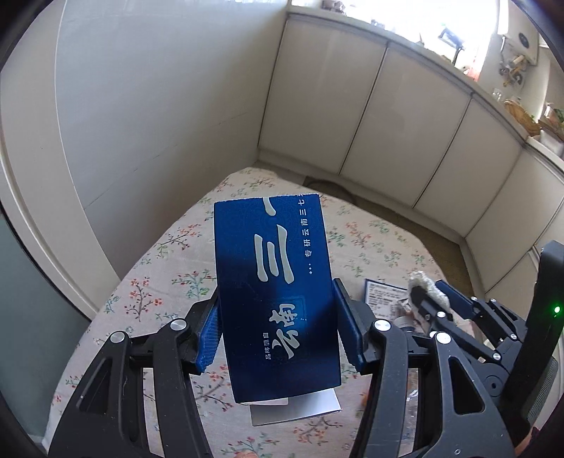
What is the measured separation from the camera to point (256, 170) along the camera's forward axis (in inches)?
19.14

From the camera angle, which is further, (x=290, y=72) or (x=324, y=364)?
(x=290, y=72)

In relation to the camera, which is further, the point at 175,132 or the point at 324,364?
the point at 175,132

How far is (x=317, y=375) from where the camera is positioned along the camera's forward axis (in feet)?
0.287

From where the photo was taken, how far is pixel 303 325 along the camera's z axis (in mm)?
94

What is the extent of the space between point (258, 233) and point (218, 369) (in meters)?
0.180

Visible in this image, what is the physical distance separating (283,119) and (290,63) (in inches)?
10.02

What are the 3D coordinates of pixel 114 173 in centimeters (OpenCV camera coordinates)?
(-29.0, -9.8, 28.6)

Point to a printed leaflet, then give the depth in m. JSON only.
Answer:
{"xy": [382, 294], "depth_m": 0.278}

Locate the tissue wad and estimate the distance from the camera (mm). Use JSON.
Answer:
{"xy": [421, 279], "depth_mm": 163}

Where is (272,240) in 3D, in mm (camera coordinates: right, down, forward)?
(-4, 5, 103)

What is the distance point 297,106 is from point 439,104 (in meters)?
0.586

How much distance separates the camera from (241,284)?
0.314 feet

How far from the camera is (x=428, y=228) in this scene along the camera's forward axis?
94.6 cm

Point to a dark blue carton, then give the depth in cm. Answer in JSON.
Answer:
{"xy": [278, 292], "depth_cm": 9.7}

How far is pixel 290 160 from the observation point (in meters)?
0.973

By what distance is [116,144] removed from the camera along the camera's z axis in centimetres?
26.4

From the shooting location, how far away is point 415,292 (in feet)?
0.544

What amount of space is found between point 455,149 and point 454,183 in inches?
6.60

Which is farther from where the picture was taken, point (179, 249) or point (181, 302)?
point (179, 249)

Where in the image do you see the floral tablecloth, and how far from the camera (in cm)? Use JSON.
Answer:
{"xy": [169, 267], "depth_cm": 26.0}
